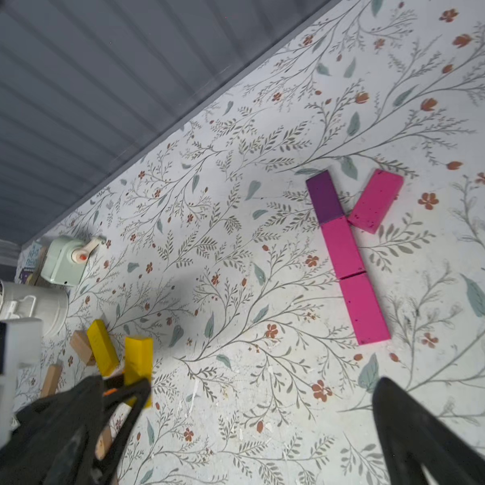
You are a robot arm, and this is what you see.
After a vertical cut through the gripper's center, which piece, left or right, should I keep to hold on to the angled pink block at x=336, y=229?
[A] right
[B] left

A

Would you be wrong to say the angled pink block at x=336, y=229 is in neither the centre nor the right of the picture?
[A] no
[B] yes

B

With y growing downward, would a filter keeping objects whose y is smaller than the y of the yellow block at x=139, y=346 keep the angled pink block at x=336, y=229?
[A] no
[B] yes

B

Imagine arms parked at each side of the frame. Which arm, right or left, would need to stretch less to reach the yellow block at x=139, y=346?
[A] right
[B] left

B

